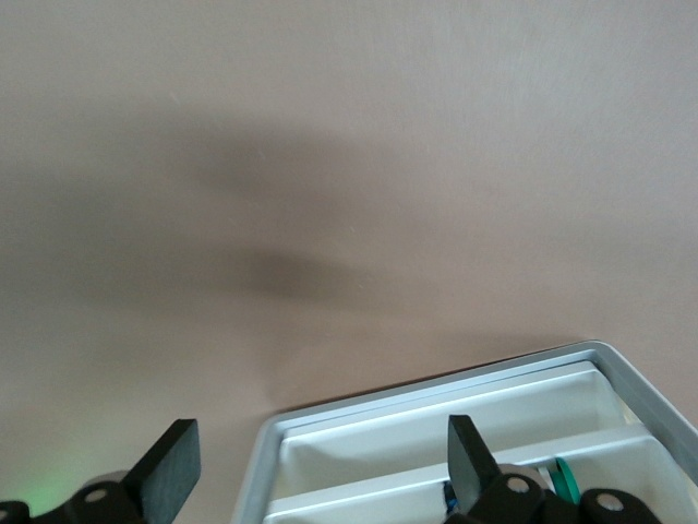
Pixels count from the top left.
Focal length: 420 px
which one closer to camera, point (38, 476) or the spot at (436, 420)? the spot at (436, 420)
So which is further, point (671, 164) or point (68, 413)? point (68, 413)
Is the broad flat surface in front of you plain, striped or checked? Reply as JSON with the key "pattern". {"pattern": "plain"}
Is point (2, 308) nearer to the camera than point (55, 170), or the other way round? point (55, 170)
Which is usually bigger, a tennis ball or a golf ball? A tennis ball
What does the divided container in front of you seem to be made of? It seems to be made of plastic.
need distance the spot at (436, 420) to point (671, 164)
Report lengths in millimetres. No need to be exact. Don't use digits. two hundred forty millimetres
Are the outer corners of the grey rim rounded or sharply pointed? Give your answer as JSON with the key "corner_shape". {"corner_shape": "rounded"}
